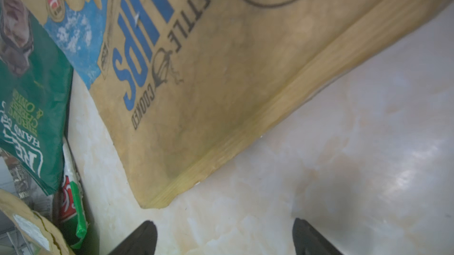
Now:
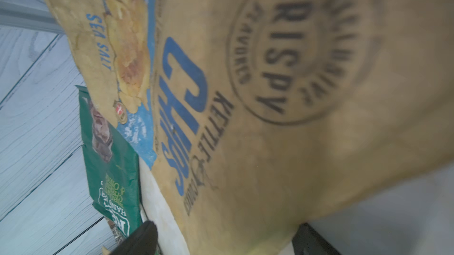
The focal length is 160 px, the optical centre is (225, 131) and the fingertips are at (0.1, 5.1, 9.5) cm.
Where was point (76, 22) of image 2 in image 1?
out of view
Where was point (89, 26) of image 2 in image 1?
out of view
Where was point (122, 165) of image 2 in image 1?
[45, 81]
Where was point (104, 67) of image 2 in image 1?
out of view
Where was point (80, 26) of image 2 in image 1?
out of view
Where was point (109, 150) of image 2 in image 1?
[24, 59]
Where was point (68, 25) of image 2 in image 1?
out of view
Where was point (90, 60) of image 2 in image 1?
out of view
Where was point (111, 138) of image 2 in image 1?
[31, 44]
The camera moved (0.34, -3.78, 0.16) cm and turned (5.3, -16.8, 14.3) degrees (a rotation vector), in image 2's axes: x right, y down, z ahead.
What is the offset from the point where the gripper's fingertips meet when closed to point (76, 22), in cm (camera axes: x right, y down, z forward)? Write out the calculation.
Match in image 1: out of view, so can't triangulate
Depth ≈ 15.4 cm
Right of the camera ≈ -14.3 cm
Down from the camera ≈ -9.9 cm
From the fingertips = (right, down, depth) − fingertips = (-14.3, -9.9, 15.4) − (0.1, 5.1, 9.5) = (-14.4, -15.0, 5.9) cm
Between the fingers? no
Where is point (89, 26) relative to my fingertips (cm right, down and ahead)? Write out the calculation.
Match in image 1: out of view, so can't triangulate
Depth ≈ 15.1 cm
Right of the camera ≈ -12.8 cm
Down from the camera ≈ -9.3 cm
From the fingertips = (right, down, depth) − fingertips = (-12.8, -9.3, 15.1) − (0.1, 5.1, 9.5) = (-12.9, -14.4, 5.6) cm
Between the fingers? no
